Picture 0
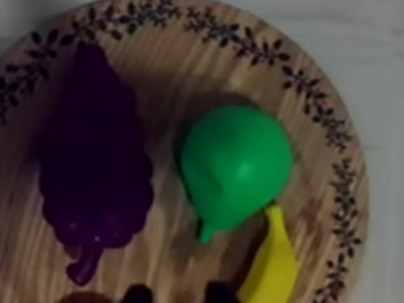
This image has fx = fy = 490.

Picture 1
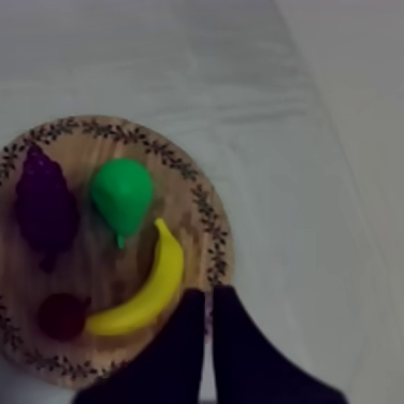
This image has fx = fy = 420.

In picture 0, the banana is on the right.
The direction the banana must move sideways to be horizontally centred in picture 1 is right.
